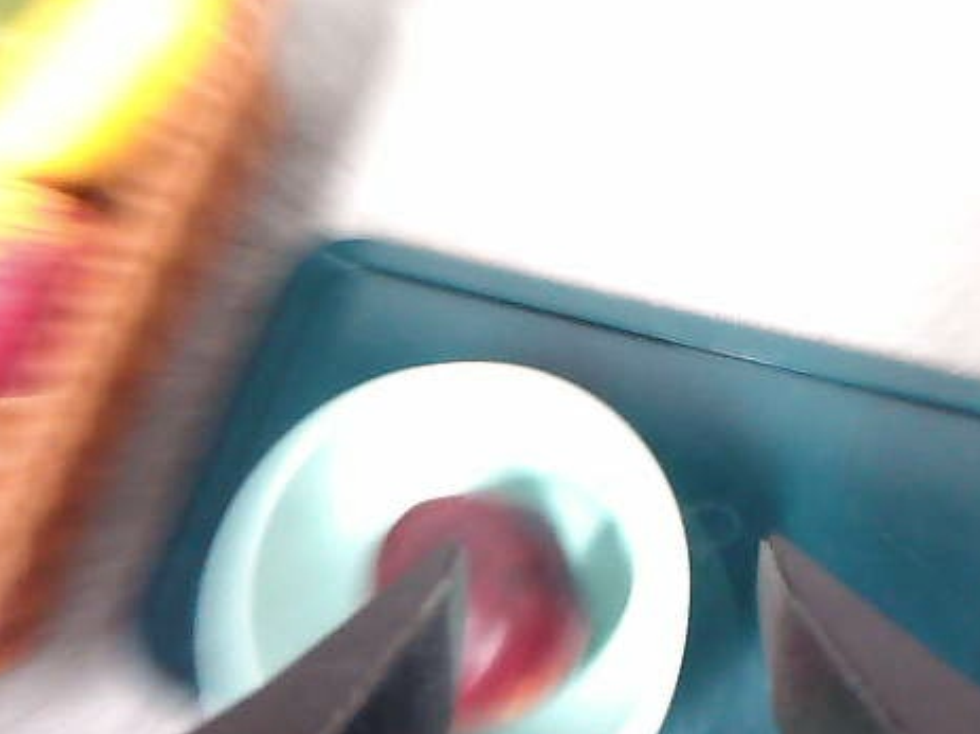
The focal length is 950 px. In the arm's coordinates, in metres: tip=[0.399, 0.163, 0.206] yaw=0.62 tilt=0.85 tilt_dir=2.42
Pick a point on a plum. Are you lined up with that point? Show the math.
Plum: pixel (528, 633)
Spot straight below the gripper: (757, 701)
Offset right in the image ≈ -0.051 m
Offset up in the image ≈ 0.012 m
Image right, in the arm's axes = (cos(yaw), sin(yaw)) = (cos(0.62), sin(0.62)) = (0.814, 0.581)
Image up, in the arm's axes = (-sin(yaw), cos(yaw)) = (-0.581, 0.814)
Move = offset right × image right + offset up × image up = -0.051 × (0.814, 0.581) + 0.012 × (-0.581, 0.814) = (-0.048, -0.020) m
Target = tip + move = (0.399, 0.163) + (-0.048, -0.020) = (0.351, 0.143) m
Distance to move = √((-0.048)² + (-0.020)²) = 0.052 m
Lined up (within 0.02 m)? 0.052 ≥ 0.02, so no
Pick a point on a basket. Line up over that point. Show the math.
Basket: pixel (9, 515)
Spot straight below the gripper: (757, 701)
Offset right in the image ≈ -0.199 m
Offset up in the image ≈ 0.046 m
Image right, in the arm's axes = (cos(yaw), sin(yaw)) = (cos(0.62), sin(0.62)) = (0.814, 0.581)
Image up, in the arm's axes = (-sin(yaw), cos(yaw)) = (-0.581, 0.814)
Move = offset right × image right + offset up × image up = -0.199 × (0.814, 0.581) + 0.046 × (-0.581, 0.814) = (-0.189, -0.078) m
Target = tip + move = (0.399, 0.163) + (-0.189, -0.078) = (0.210, 0.085) m
Distance to move = √((-0.189)² + (-0.078)²) = 0.204 m
Lined up to begin with (within 0.02 m)? 0.204 ≥ 0.02, so no
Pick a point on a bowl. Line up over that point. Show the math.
Bowl: pixel (466, 426)
Spot straight below the gripper: (757, 701)
Offset right in the image ≈ -0.073 m
Offset up in the image ≈ 0.071 m
Image right, in the arm's axes = (cos(yaw), sin(yaw)) = (cos(0.62), sin(0.62)) = (0.814, 0.581)
Image up, in the arm's axes = (-sin(yaw), cos(yaw)) = (-0.581, 0.814)
Move = offset right × image right + offset up × image up = -0.073 × (0.814, 0.581) + 0.071 × (-0.581, 0.814) = (-0.101, 0.015) m
Target = tip + move = (0.399, 0.163) + (-0.101, 0.015) = (0.298, 0.178) m
Distance to move = √((-0.101)² + 0.015²) = 0.102 m
Lined up to begin with (within 0.02 m)? 0.102 ≥ 0.02, so no
